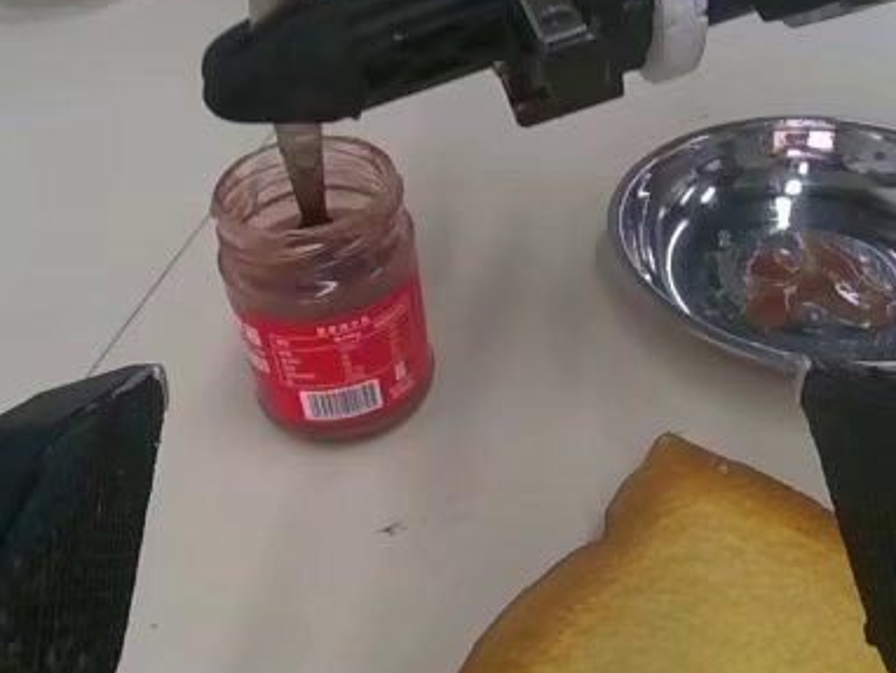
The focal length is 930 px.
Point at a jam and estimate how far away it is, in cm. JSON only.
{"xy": [327, 317], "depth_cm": 23.7}
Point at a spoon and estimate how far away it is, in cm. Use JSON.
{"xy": [296, 174], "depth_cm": 23.9}
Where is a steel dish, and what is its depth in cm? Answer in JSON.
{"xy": [843, 240], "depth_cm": 31.1}
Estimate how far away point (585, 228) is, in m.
0.34
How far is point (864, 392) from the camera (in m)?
0.09
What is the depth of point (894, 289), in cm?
29.4
